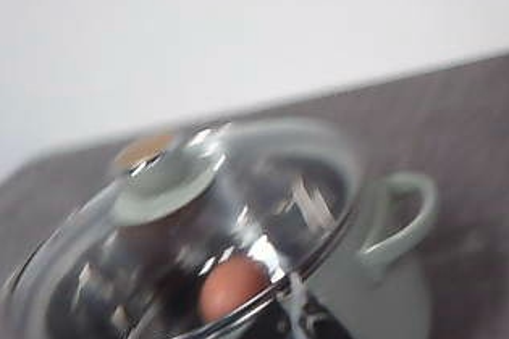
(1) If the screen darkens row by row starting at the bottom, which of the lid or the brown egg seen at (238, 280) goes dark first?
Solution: the brown egg
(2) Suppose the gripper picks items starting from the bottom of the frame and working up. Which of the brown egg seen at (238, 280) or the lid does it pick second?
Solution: the lid
